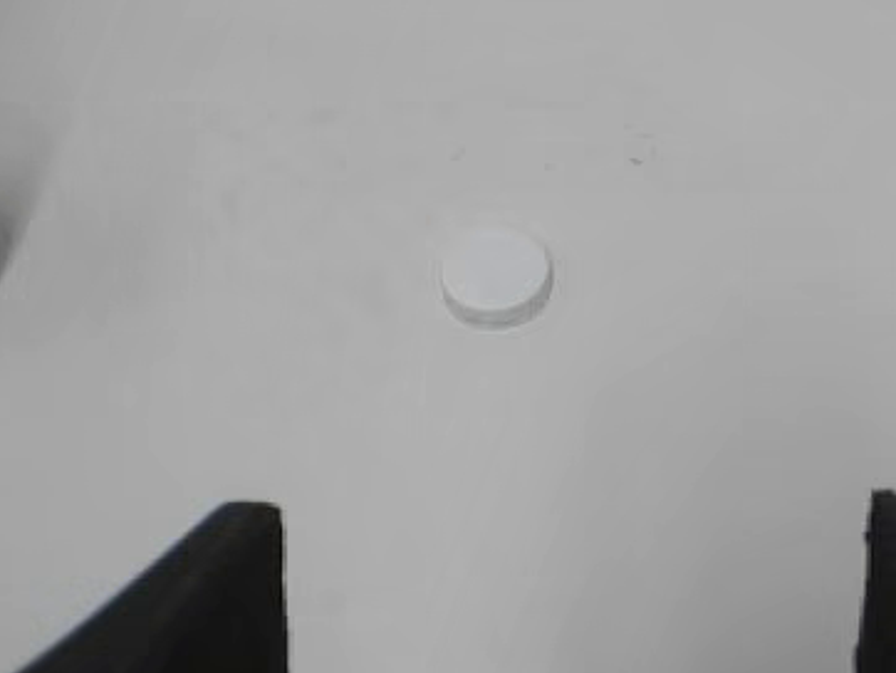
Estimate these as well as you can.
the round white cap at x=493, y=268, width
Round it.
=> 4 cm
